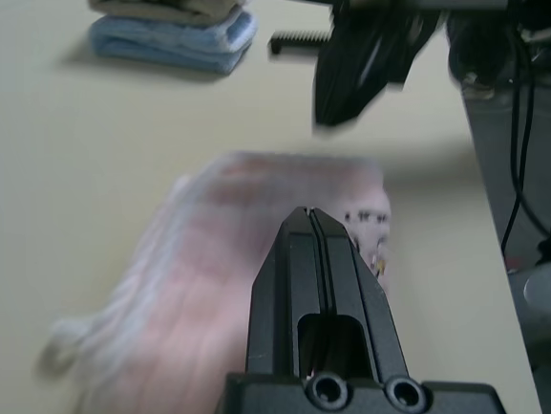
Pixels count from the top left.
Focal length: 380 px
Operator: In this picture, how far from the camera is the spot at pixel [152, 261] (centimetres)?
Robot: Its depth is about 17.5 cm.
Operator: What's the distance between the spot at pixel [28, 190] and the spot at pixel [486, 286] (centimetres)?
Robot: About 30.3 cm, straight-line.
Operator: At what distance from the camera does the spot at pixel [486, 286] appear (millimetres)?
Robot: The depth is 230 mm.
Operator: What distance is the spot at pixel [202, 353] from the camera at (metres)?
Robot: That's 0.151 m.
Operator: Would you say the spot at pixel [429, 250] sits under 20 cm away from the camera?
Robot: No
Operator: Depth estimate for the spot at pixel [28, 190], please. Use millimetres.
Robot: Estimated at 255 mm.
